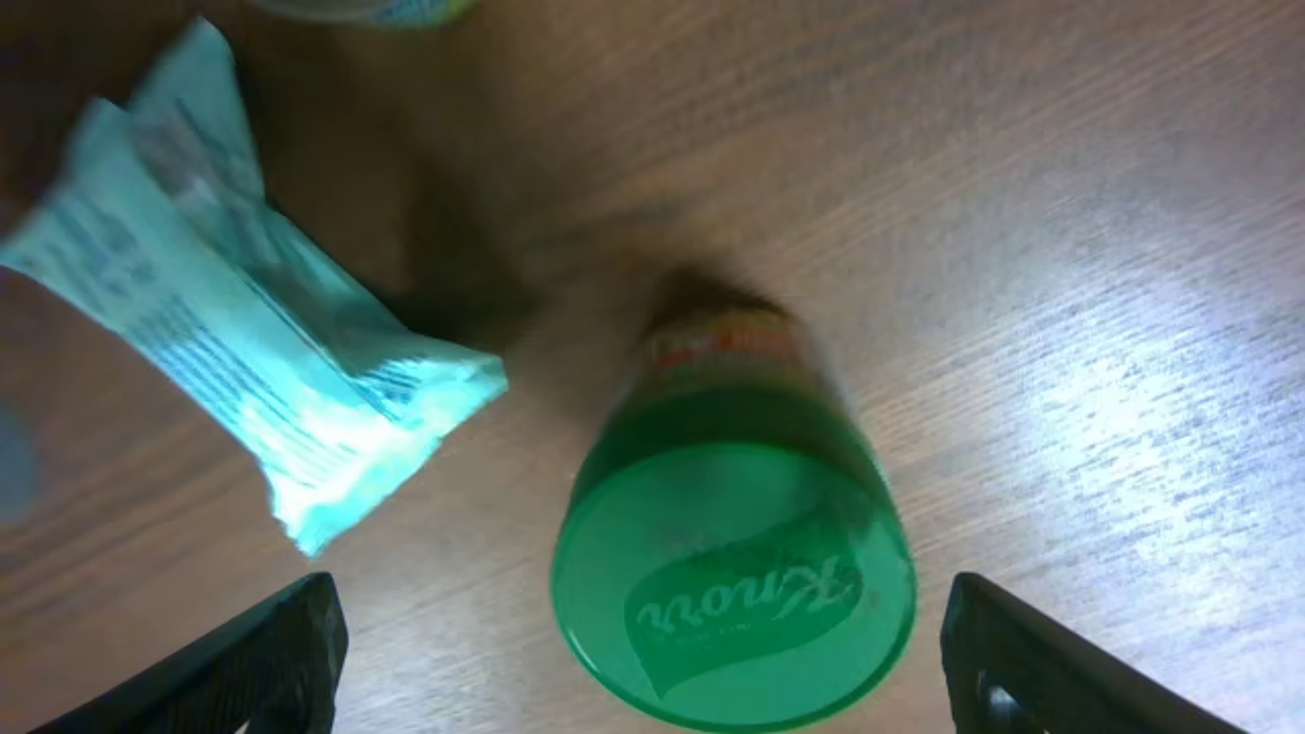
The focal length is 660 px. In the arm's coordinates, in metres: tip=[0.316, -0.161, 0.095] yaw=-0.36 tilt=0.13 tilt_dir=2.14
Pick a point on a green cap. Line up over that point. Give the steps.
Green cap: at (737, 573)
Going straight down, the gripper lands at: (659, 523)
Error right in the image ≈ 0.014 m
Error up in the image ≈ -0.010 m
Image right, in the arm's axes = (cos(yaw), sin(yaw)) = (cos(-0.36), sin(-0.36)) = (0.936, -0.352)
Image up, in the arm's axes = (-sin(yaw), cos(yaw)) = (0.352, 0.936)
Move = error right × image right + error up × image up = 0.014 × (0.936, -0.352) + (-0.010) × (0.352, 0.936) = (0.010, -0.014) m
New position = tip + move = (0.316, -0.161) + (0.010, -0.014) = (0.326, -0.175) m
Distance to move = √(0.010² + (-0.014)²) = 0.017 m
Already lined up (within 0.02 m)? 0.017 < 0.02, so yes
